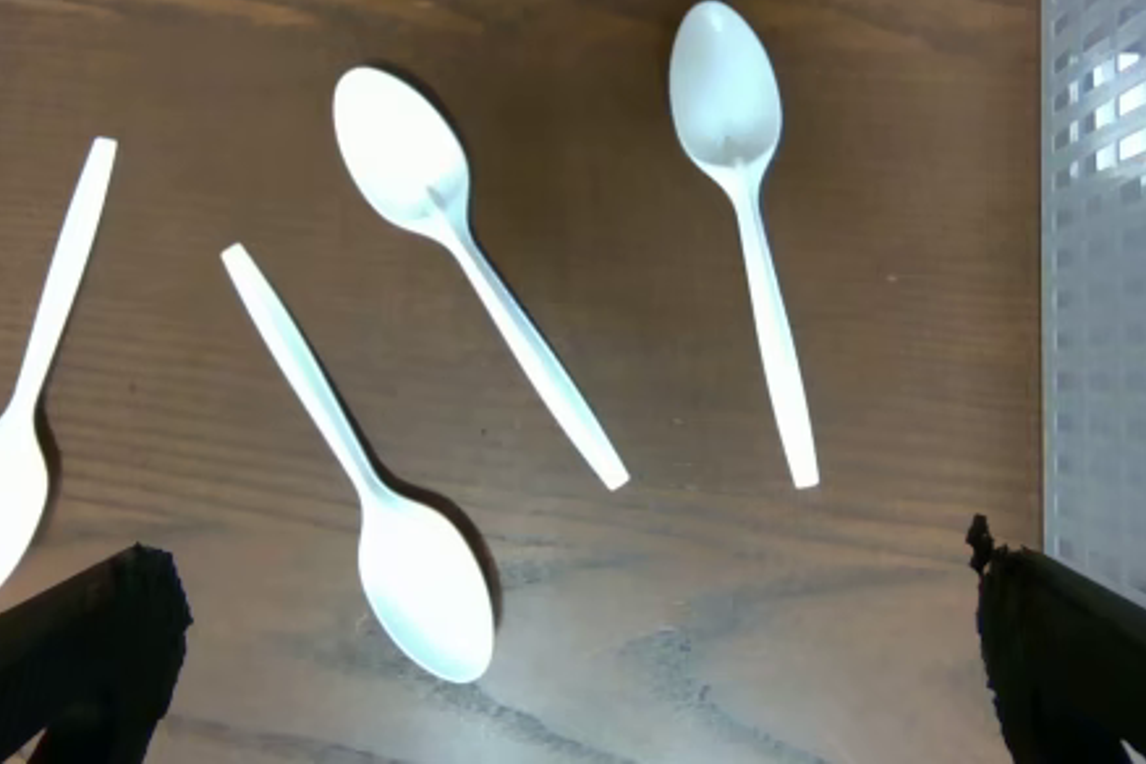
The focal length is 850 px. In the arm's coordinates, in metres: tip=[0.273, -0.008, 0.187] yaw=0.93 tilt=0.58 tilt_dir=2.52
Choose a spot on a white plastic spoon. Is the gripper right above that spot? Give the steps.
White plastic spoon: pixel (726, 95)
Spot straight below the gripper: (574, 462)
Error right in the image: about 0.051 m
Error up in the image: about 0.126 m
Image right, in the arm's axes = (cos(yaw), sin(yaw)) = (cos(0.93), sin(0.93)) = (0.598, 0.802)
Image up, in the arm's axes = (-sin(yaw), cos(yaw)) = (-0.802, 0.598)
Move = error right * image right + error up * image up = 0.051 * (0.598, 0.802) + 0.126 * (-0.802, 0.598) = (-0.071, 0.116) m
Target = tip + move = (0.273, -0.008) + (-0.071, 0.116) = (0.202, 0.108) m
Length of the move = sqrt((-0.071)^2 + 0.116^2) = 0.136 m
Lined up (within 0.02 m)? 0.136 >= 0.02, so no
